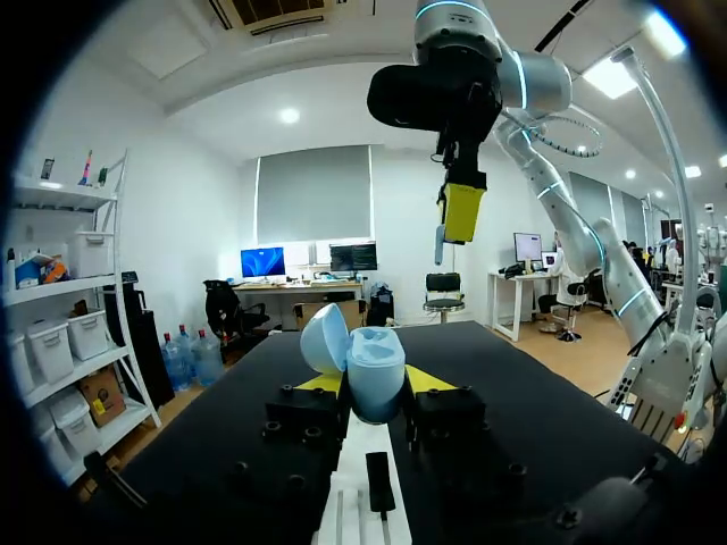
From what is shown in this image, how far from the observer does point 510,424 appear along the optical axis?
0.791 ft

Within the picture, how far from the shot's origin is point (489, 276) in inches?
105.34

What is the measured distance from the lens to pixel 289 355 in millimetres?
538

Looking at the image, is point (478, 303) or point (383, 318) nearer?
point (383, 318)

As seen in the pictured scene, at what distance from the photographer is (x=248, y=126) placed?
1956 mm

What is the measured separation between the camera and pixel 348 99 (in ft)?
5.872

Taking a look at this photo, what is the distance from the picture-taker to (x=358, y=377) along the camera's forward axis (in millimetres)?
93

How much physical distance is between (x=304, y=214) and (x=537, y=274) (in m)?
2.794

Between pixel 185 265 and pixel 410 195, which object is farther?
pixel 410 195

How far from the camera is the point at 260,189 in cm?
280.3

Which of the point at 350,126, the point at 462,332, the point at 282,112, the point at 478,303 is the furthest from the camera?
the point at 478,303

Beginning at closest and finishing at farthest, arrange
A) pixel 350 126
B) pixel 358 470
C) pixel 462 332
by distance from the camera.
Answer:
pixel 358 470 → pixel 462 332 → pixel 350 126

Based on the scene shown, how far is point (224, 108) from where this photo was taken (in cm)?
151.8

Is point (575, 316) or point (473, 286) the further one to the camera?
point (473, 286)

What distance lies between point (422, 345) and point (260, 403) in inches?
15.79

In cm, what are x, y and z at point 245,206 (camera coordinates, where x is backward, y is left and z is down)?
(-281.5, 174.9, -96.6)

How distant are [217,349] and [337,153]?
2.612 m

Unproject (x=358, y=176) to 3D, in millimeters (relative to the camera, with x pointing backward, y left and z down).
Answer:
(-2795, 204, -1253)

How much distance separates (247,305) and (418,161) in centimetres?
282.1

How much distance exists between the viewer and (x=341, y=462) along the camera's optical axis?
0.684 ft

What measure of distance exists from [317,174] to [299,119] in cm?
83.3

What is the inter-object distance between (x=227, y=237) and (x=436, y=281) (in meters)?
2.542

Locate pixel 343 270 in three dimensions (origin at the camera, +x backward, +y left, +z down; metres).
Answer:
(-2.685, 0.351, -0.072)
